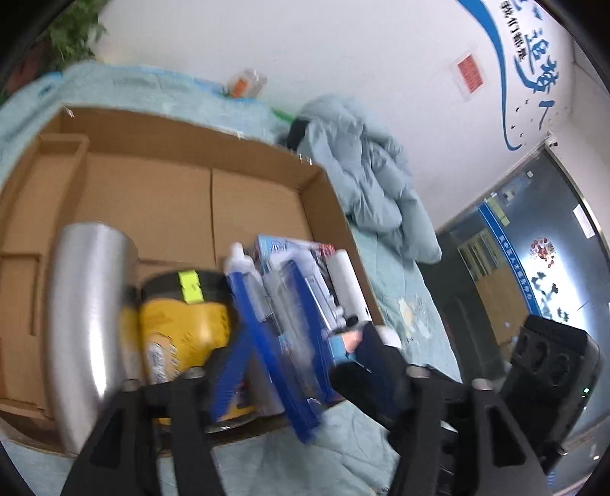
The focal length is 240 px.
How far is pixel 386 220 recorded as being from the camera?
1.672 feet

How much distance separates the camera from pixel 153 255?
0.735 feet

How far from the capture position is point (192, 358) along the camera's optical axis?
133mm

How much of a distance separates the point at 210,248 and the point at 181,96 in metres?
0.469

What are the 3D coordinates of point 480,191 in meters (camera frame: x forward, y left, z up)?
(1.816, -1.793, 0.744)

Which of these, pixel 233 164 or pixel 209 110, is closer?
pixel 233 164

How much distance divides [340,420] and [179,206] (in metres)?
0.353

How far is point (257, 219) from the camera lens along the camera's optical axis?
0.345 metres

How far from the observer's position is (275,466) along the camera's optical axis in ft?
0.604

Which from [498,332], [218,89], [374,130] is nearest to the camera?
[374,130]

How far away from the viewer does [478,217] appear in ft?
6.520

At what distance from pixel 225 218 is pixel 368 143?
35.9 cm

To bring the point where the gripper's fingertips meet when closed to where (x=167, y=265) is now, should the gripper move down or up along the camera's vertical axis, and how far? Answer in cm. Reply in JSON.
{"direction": "up", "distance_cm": 3.4}

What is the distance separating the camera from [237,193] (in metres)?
0.345

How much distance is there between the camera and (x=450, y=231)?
2.246m

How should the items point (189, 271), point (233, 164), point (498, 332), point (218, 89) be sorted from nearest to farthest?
point (189, 271), point (233, 164), point (218, 89), point (498, 332)

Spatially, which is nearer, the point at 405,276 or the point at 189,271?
the point at 189,271

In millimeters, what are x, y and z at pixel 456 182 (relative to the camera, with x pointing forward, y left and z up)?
(1559, -1262, 675)

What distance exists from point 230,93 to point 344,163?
45.3cm

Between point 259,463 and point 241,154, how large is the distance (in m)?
0.407

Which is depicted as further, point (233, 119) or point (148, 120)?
point (233, 119)

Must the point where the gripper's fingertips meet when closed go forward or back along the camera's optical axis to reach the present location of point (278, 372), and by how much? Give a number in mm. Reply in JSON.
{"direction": "forward", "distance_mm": 36}

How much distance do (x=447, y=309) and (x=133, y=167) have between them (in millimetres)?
2760

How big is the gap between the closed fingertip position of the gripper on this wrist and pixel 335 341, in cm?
8.7

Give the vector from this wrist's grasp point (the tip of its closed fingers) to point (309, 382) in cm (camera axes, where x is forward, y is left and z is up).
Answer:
(3.7, -0.5, -5.6)

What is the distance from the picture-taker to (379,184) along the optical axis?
502mm

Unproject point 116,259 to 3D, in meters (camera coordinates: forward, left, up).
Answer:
(0.137, 0.142, 0.004)
